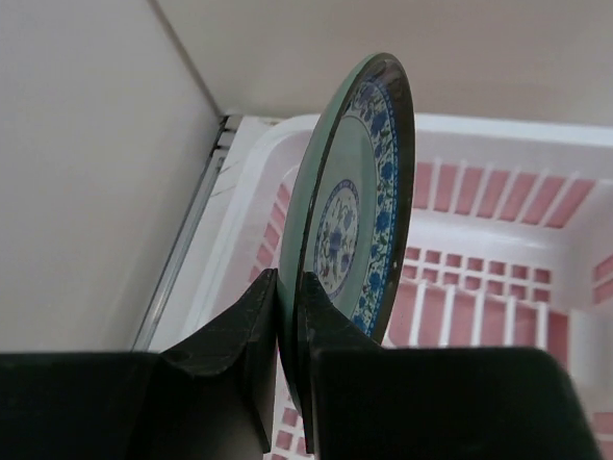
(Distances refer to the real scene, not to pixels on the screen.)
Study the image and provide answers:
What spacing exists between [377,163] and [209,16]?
31.6 cm

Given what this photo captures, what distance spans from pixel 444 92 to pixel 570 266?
211 mm

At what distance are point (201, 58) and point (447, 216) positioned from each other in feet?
1.110

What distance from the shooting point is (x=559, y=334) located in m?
0.314

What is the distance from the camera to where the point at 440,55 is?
1.278 feet

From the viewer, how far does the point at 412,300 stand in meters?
0.378

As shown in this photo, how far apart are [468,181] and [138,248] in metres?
0.367

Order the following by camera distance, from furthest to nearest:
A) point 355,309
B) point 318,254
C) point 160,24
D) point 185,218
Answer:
point 185,218
point 160,24
point 355,309
point 318,254

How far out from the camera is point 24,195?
0.335 m

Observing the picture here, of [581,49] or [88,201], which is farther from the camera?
[88,201]

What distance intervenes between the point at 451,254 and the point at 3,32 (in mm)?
416

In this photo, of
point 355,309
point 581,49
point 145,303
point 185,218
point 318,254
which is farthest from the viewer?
point 185,218

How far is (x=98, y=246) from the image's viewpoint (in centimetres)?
42.1

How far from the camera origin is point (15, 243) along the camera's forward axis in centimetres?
33.4

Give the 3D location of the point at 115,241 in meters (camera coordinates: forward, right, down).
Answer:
(0.442, -0.210, 0.013)

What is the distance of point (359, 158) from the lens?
0.200m

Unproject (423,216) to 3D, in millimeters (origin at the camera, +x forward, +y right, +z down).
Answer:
(405, 116, -13)

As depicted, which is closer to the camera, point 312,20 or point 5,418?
point 5,418

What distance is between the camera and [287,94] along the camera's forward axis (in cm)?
50.3

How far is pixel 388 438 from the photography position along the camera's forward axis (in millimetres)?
30

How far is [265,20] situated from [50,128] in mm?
227

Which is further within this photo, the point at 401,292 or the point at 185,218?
the point at 185,218

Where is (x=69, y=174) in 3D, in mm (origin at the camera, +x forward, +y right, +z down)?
(373, -220, -51)
